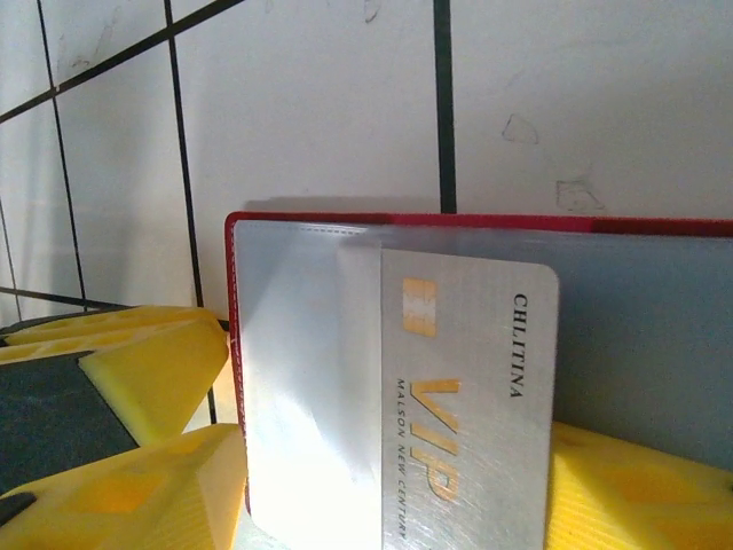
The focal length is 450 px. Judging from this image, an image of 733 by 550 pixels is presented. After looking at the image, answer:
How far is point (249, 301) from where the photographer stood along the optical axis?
0.421ft

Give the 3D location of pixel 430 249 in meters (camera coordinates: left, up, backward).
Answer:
(-0.013, 0.006, -0.090)

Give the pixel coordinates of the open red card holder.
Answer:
[345, 219]

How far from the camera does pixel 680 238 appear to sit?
7.3cm

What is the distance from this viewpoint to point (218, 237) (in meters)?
0.152

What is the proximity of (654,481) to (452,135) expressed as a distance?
73mm

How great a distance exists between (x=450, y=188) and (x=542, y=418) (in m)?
0.051

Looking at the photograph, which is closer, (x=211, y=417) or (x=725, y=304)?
(x=725, y=304)

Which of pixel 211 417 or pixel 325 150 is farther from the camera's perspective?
pixel 211 417

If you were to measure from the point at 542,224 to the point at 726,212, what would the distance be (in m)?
0.028

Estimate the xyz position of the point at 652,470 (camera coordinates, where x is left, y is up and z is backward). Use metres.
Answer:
(-0.044, -0.029, -0.069)

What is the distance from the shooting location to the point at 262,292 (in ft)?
0.407

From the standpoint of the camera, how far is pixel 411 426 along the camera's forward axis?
0.093m

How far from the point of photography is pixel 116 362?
0.115m

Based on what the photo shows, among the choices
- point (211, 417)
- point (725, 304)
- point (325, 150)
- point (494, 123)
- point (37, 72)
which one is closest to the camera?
point (725, 304)

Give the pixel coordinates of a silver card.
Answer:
(470, 379)

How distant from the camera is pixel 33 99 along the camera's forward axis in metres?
0.222

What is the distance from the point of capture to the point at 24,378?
0.106 m
